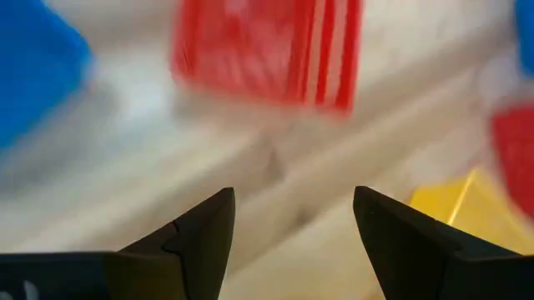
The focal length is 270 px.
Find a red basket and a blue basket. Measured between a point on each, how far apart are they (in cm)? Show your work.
Red basket: pixel (269, 50), depth ≈ 23.1 cm
Blue basket: pixel (45, 52), depth ≈ 17.7 cm
Gap in the image plane ≈ 15.0 cm
Depth gap = 23.1 − 17.7 = 5.4 cm
Total distance = √(gap in the image plane² + depth gap²) = √(15.0² + 5.4²) = 15.9 cm
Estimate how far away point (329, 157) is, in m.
0.244
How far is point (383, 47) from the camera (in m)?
0.277
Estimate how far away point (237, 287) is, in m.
0.208
